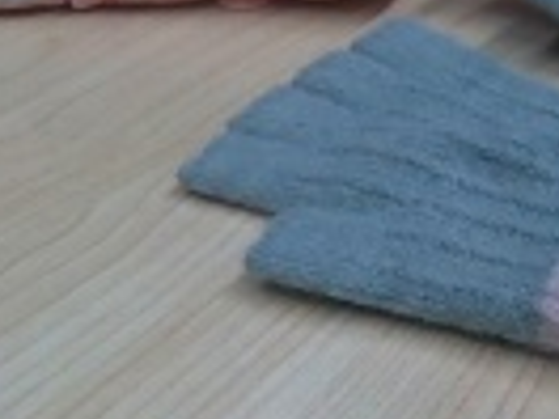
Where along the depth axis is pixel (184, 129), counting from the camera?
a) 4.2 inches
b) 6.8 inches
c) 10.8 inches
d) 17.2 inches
c
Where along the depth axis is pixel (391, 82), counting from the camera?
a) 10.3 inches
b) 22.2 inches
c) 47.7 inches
a
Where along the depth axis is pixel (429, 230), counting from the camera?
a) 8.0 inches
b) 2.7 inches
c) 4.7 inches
a
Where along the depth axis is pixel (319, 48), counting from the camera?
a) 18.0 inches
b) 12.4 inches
b
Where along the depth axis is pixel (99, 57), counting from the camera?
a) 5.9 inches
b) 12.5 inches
b
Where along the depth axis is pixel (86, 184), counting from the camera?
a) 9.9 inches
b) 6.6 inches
a
